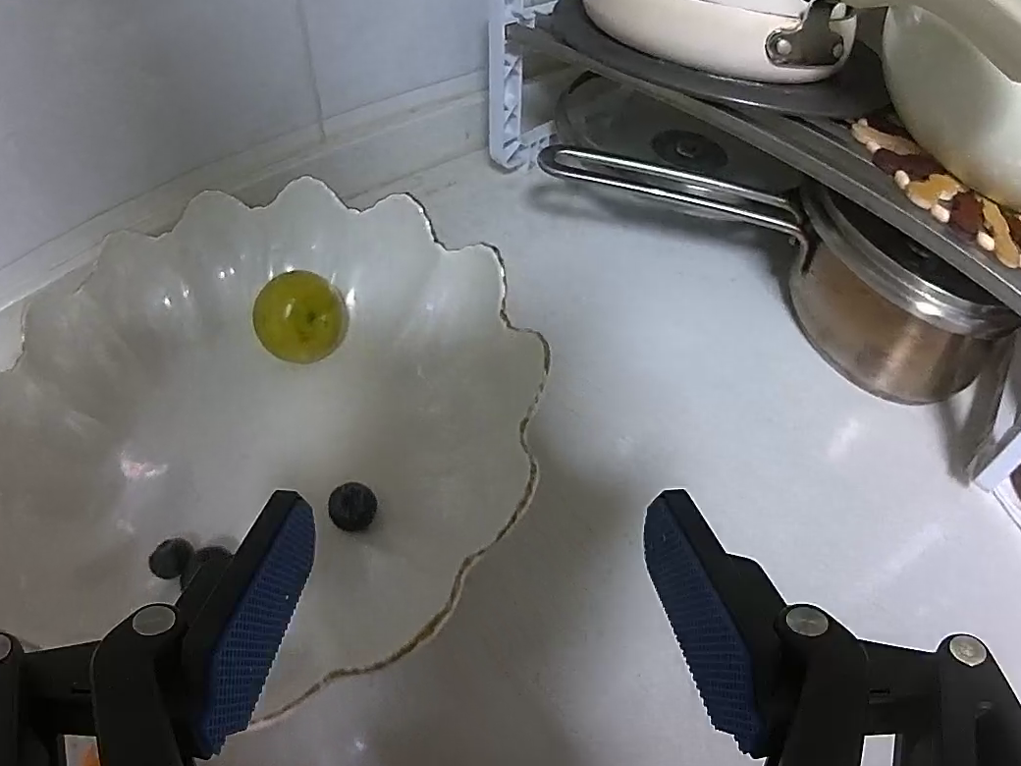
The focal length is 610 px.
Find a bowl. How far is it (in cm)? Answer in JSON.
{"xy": [145, 419], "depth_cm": 29.3}
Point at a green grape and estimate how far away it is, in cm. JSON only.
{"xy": [298, 312], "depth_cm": 29.5}
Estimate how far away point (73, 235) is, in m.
0.33
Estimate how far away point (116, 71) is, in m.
0.29
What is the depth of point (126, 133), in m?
0.32
